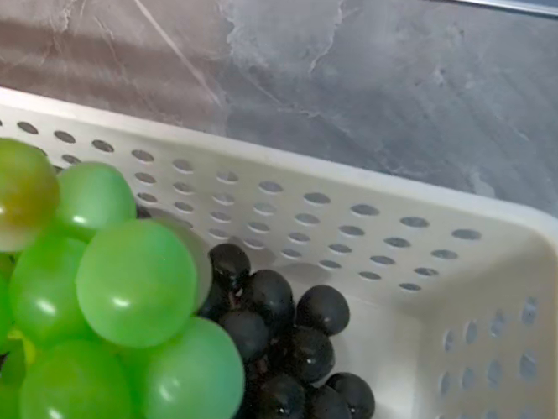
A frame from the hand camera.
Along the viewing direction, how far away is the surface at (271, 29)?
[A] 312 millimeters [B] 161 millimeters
A
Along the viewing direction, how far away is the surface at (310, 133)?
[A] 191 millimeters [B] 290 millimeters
B
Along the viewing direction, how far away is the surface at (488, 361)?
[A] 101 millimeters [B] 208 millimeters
B
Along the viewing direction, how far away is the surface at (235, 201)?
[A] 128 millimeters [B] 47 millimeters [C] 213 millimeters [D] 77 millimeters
C
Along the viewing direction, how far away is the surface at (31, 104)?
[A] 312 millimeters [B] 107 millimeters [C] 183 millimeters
C
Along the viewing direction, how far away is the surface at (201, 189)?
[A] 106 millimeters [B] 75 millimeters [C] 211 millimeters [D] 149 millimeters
C
